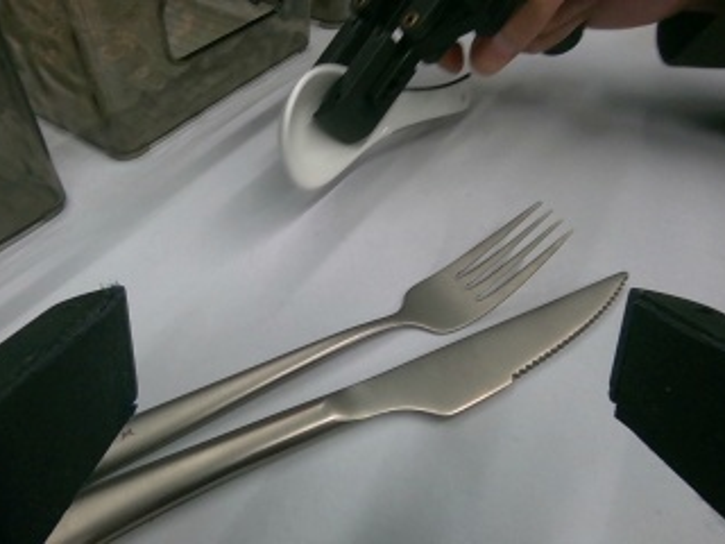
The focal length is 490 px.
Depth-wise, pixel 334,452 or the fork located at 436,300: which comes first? It looks like pixel 334,452 is nearer.
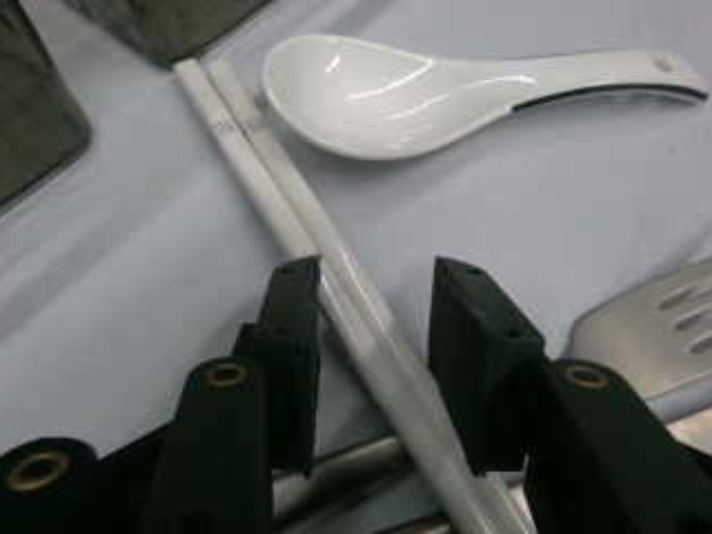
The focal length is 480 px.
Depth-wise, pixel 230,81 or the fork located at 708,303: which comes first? It looks like the fork located at 708,303 is nearer.
